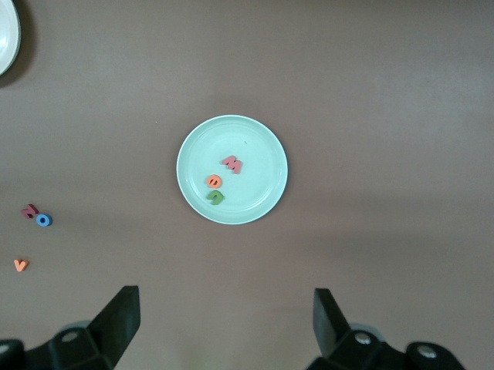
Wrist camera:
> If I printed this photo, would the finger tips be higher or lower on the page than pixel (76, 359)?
In the photo, the finger tips appear higher than pixel (76, 359).
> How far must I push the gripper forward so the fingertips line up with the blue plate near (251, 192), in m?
Looks like 0.400m.
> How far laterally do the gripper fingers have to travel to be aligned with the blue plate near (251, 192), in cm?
1.9cm right or so.
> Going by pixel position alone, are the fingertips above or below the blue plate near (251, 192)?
The fingertips appear below the blue plate near (251, 192) in the image.
